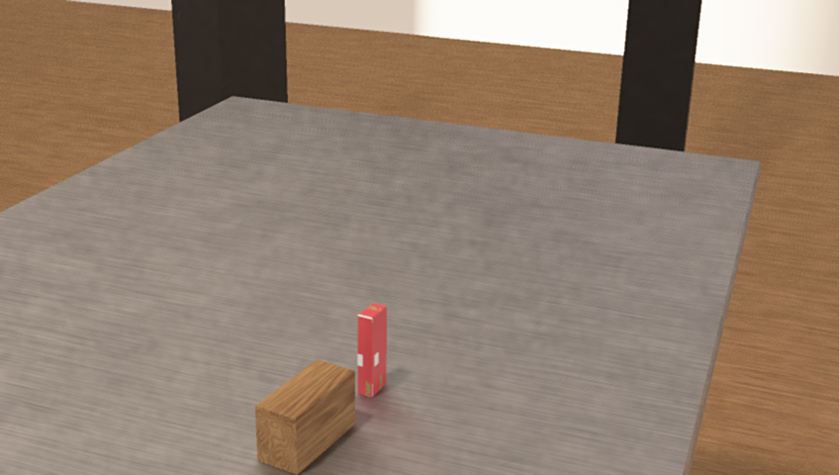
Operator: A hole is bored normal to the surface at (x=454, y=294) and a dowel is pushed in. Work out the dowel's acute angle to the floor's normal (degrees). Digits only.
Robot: 0
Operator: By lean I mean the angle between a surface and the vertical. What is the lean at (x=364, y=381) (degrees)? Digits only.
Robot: 0
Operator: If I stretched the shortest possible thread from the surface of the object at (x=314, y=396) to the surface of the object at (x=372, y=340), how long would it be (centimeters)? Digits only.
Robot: 3.5
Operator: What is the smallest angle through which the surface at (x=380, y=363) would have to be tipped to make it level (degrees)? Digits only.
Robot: 90
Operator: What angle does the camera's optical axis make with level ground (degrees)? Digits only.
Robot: 23
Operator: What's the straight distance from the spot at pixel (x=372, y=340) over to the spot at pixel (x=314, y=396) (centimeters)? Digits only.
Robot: 7.9
